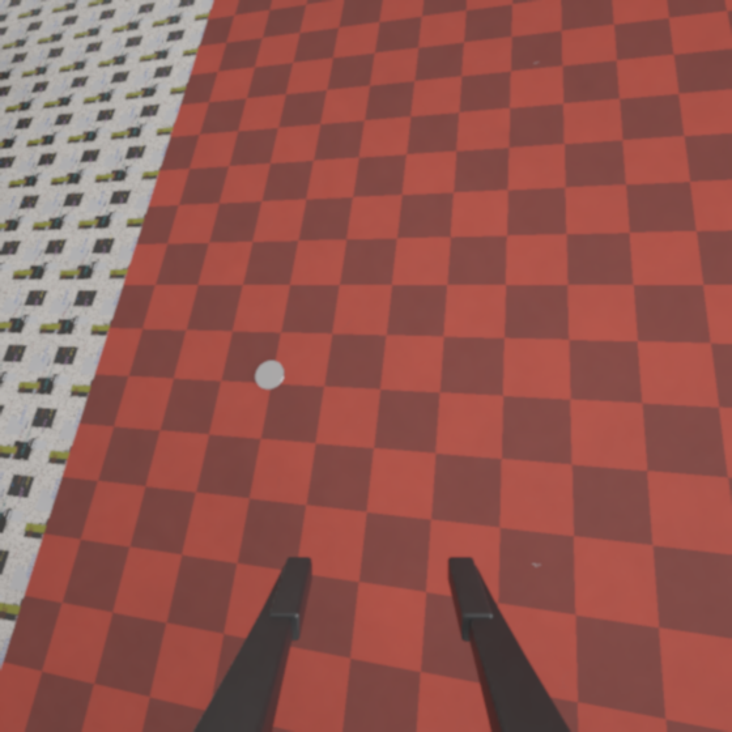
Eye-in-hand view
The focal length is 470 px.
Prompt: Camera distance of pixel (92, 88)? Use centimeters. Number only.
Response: 208.4

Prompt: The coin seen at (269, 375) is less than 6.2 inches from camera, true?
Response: Nope.

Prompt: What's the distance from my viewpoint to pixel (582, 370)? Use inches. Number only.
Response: 11.5

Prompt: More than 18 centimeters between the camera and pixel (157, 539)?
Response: Yep.

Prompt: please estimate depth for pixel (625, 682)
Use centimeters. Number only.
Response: 23.6

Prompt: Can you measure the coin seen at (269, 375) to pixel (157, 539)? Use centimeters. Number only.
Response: 13.1

